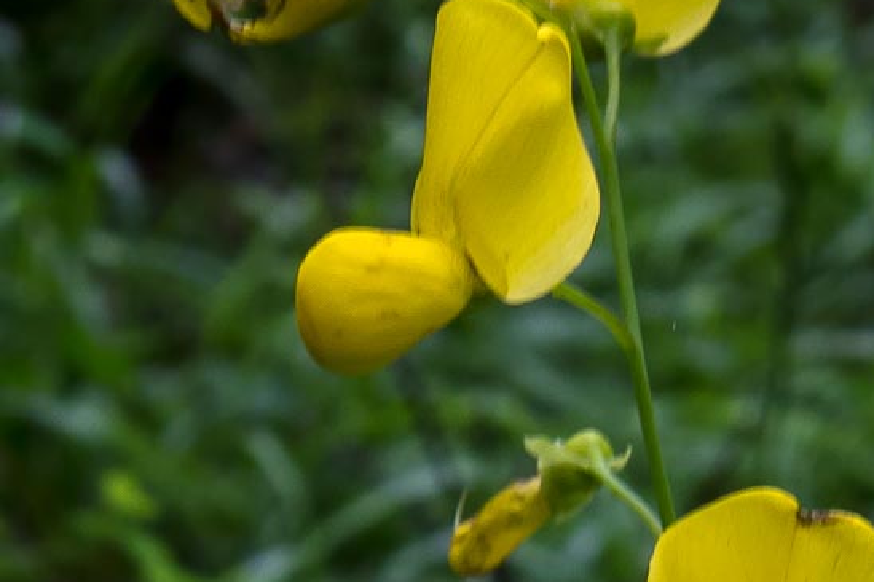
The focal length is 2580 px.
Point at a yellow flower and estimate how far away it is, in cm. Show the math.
Location: (464, 195)
Endpoints: (356, 370), (563, 35)
Size in pixels = sqrt((563 - 356)^2 + (370 - 35)^2) = 394 px
True size: about 2.7 cm
Distance = focal length * true size / size in pixels = 2580 * 2.7 / 394 = 17.7 cm
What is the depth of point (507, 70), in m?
0.173
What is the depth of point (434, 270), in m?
0.183
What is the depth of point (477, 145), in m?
0.177
